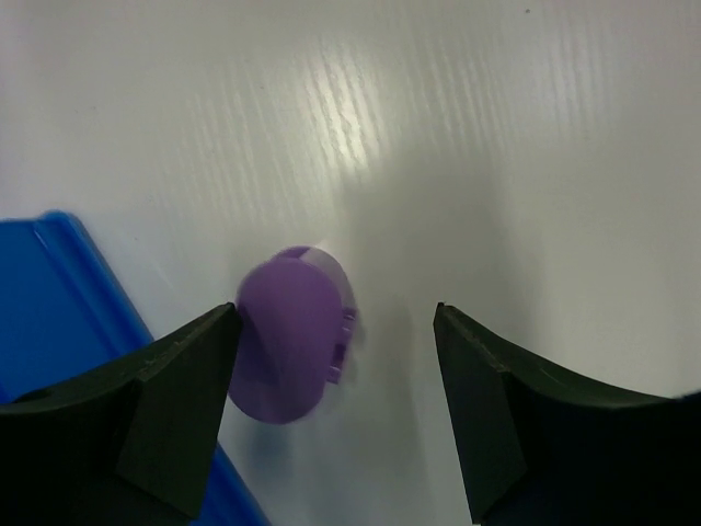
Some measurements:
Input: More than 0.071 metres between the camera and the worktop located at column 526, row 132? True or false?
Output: True.
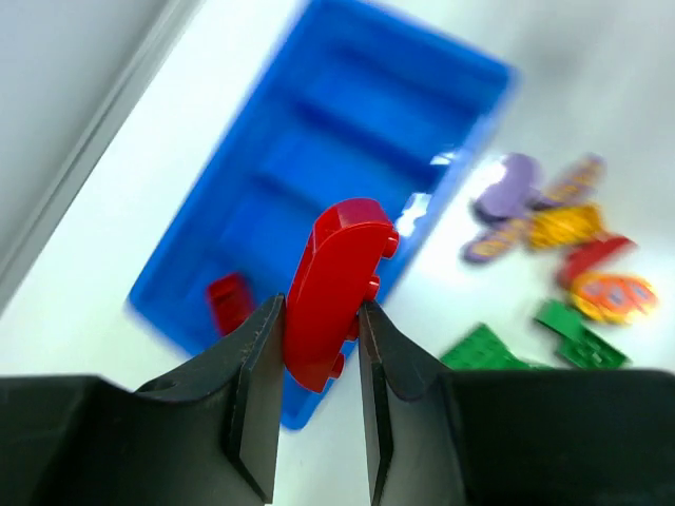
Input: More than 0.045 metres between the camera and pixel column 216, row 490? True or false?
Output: True.
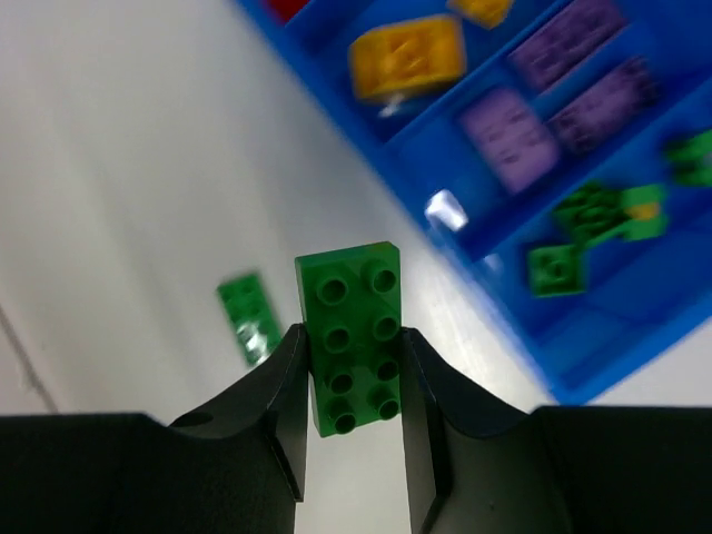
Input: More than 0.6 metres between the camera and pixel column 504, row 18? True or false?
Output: False.
